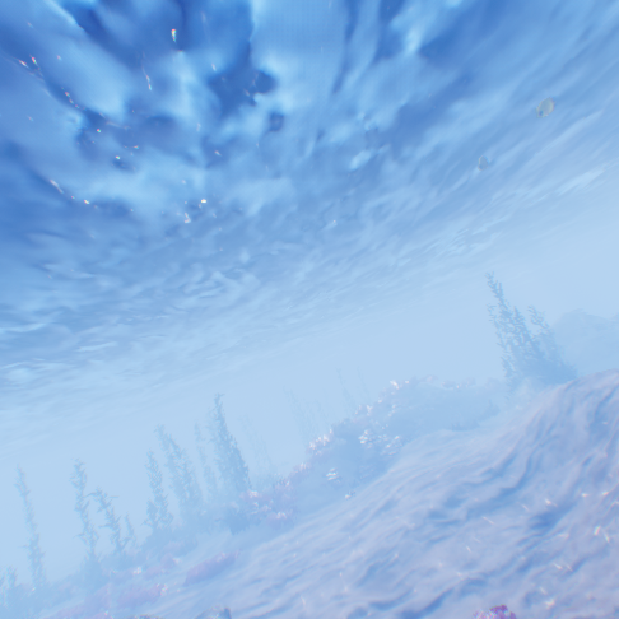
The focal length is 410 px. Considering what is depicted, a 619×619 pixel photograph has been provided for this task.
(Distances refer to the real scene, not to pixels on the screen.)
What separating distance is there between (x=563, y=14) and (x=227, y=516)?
26.5 metres

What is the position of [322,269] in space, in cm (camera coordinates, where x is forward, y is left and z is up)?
(2507, -81, 244)

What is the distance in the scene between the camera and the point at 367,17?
892 centimetres

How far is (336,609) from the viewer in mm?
10865

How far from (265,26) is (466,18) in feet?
17.1

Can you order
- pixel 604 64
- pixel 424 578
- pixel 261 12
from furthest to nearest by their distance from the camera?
pixel 604 64, pixel 424 578, pixel 261 12

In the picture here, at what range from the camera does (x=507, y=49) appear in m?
11.7

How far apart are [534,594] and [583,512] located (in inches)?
99.9

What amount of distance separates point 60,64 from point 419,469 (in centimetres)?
1832

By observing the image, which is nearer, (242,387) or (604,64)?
(604,64)

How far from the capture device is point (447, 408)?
32.7 meters

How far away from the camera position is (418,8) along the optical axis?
9198 millimetres

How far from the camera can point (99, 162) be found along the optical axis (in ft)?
32.8

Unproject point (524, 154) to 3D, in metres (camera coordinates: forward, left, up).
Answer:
(19.57, -10.20, 7.34)

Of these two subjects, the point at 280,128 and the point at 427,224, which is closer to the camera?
the point at 280,128

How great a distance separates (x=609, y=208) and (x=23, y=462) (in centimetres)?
8614

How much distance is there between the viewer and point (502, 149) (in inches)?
712

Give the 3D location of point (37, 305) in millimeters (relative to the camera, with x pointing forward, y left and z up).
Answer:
(15765, 10564, 160)

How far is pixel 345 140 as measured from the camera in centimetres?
1300

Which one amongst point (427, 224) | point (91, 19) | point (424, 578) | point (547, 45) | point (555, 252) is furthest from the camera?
point (555, 252)

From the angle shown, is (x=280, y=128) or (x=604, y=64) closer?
(x=280, y=128)

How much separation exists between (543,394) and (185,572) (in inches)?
698

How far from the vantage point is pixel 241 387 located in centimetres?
7836
